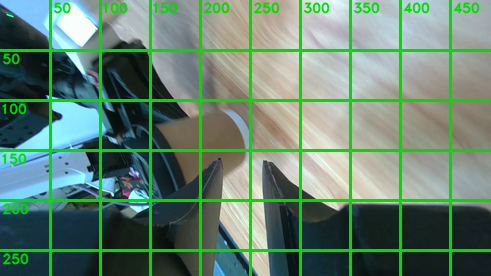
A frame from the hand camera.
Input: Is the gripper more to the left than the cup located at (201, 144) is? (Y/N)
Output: N.
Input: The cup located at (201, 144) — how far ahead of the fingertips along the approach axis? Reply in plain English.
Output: The approach-axis offset between the TCP and the cup located at (201, 144) is 5.6 cm.
